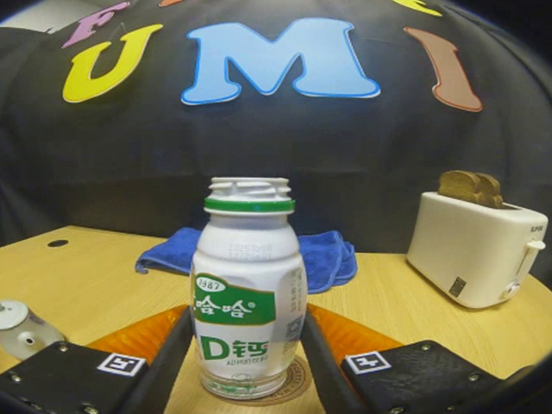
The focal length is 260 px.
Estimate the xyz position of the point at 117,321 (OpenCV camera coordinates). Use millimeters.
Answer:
(-170, 140, 215)

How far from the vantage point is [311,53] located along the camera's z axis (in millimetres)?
400

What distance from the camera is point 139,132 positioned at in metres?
0.47

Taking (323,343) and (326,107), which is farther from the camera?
(326,107)

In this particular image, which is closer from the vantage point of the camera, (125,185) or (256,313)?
(256,313)

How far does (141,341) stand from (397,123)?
0.49 meters

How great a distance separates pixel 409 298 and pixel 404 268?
9.7 cm

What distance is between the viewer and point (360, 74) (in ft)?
1.30

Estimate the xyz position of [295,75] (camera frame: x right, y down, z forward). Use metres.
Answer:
(0.045, -0.271, 0.414)

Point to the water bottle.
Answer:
[248, 297]

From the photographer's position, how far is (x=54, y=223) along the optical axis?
0.54 metres

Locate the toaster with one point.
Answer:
(477, 246)

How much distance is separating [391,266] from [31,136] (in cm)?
97.4

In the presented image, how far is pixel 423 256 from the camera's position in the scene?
0.34 m

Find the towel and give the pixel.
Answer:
(324, 258)

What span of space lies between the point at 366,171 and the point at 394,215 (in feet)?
0.34

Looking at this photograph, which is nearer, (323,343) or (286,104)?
(323,343)

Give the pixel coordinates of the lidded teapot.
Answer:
(18, 328)

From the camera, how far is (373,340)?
9.5 cm

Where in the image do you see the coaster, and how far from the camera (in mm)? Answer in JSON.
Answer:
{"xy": [292, 387], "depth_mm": 145}

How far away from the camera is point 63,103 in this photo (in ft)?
1.50

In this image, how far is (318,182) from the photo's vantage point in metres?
0.45

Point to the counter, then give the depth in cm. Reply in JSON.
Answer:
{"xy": [430, 321], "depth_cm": 22.3}
